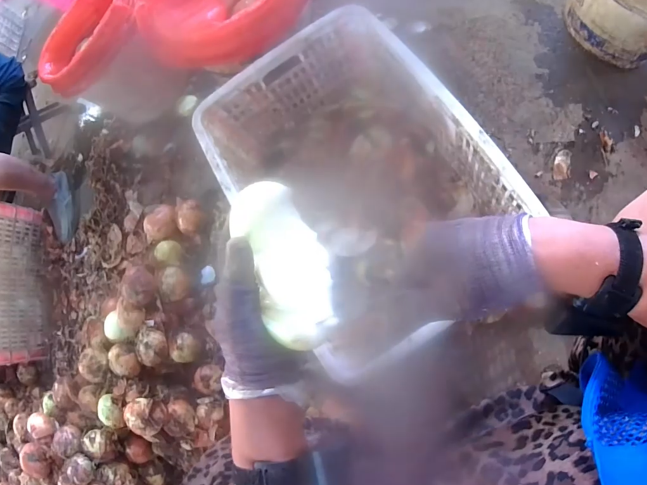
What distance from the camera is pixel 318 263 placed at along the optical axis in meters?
0.32

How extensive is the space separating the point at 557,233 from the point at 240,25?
554 mm

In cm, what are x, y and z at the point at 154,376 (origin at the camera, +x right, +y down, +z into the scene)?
(-41.0, 30.2, 82.3)

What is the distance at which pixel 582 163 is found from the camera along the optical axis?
0.70 meters

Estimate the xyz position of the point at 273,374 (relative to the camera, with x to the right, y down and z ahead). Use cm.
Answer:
(-4.3, 10.5, 30.2)

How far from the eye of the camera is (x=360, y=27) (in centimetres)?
61.8

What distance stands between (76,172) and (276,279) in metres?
1.15

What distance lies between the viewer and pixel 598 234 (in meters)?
0.23

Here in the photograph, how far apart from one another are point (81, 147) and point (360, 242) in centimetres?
105.3

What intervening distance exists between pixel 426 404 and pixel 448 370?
7.4 cm

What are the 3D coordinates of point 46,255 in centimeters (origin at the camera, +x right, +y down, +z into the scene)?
(-87.0, 1.6, 99.2)

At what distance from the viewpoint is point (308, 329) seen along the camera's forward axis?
0.948ft

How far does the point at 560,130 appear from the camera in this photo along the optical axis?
0.72 meters

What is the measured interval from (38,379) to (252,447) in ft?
3.91

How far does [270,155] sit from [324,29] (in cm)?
30.7

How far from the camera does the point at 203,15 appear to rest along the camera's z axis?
0.55m

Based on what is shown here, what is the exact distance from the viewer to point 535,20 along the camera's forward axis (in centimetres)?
77.3

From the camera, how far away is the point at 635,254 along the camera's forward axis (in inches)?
8.34
